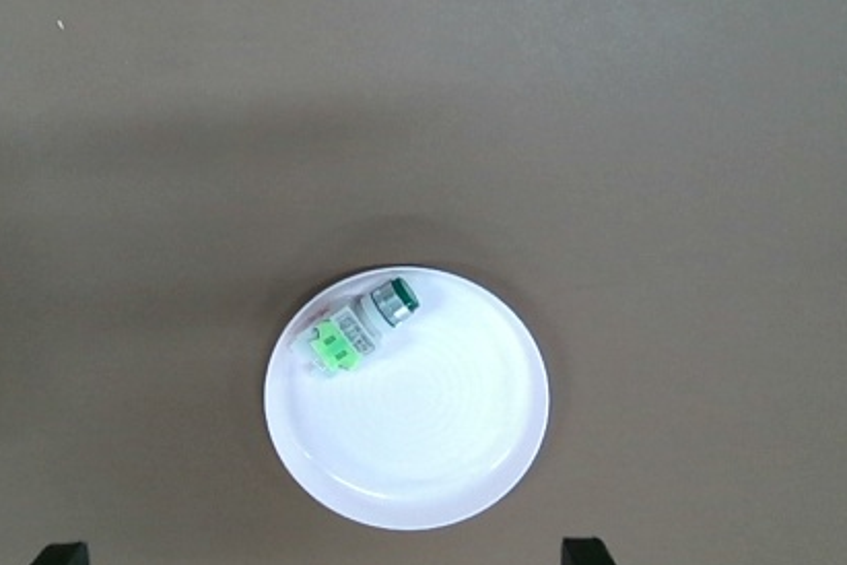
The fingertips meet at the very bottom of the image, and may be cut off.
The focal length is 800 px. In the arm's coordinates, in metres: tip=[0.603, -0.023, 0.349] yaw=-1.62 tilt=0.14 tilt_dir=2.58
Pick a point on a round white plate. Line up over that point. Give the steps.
Round white plate: pixel (409, 409)
Going straight down, the gripper lands at: (395, 227)
Gap right in the picture ~ 0.007 m
Gap up in the picture ~ -0.124 m
Picture right, in the arm's axes = (cos(yaw), sin(yaw)) = (cos(-1.62), sin(-1.62)) = (-0.049, -0.999)
Picture up, in the arm's axes = (-sin(yaw), cos(yaw)) = (0.999, -0.049)
Move = gap right * picture right + gap up * picture up = 0.007 * (-0.049, -0.999) + (-0.124) * (0.999, -0.049) = (-0.124, -0.001) m
New position = tip + move = (0.603, -0.023) + (-0.124, -0.001) = (0.479, -0.024) m
Length of the move = sqrt((-0.124)**2 + (-0.001)**2) = 0.124 m
Lined up to begin with (within 0.02 m)? 0.124 >= 0.02, so no
